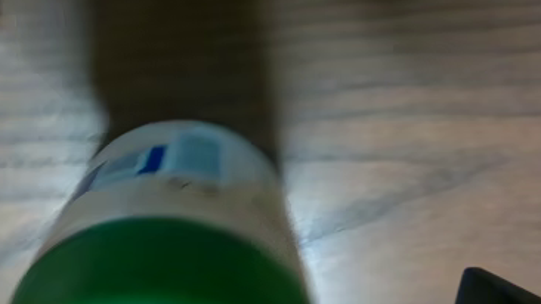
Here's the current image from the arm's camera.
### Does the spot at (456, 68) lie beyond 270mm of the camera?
nope

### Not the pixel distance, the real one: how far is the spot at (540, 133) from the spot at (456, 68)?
36mm

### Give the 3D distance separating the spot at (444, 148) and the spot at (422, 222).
26mm

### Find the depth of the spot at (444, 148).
159mm

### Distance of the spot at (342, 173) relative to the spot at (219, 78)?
50mm

